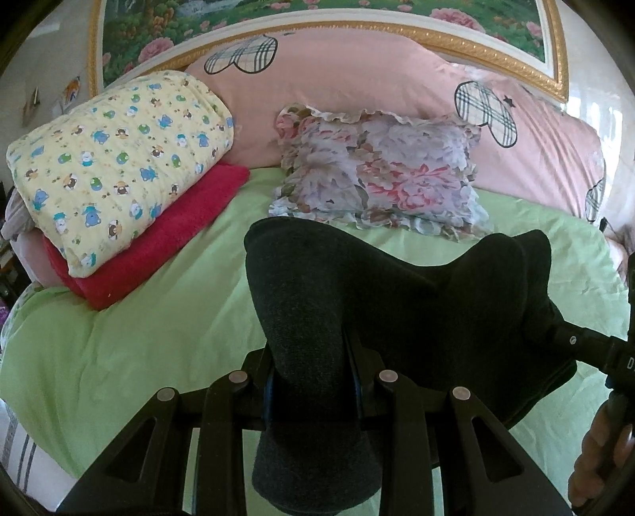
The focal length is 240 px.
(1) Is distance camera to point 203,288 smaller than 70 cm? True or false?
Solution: True.
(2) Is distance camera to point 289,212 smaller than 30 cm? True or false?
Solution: False.
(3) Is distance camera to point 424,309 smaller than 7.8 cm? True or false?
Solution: False.
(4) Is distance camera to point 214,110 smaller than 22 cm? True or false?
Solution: False.
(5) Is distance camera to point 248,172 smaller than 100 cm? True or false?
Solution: True.
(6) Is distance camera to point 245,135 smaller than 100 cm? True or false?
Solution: True.
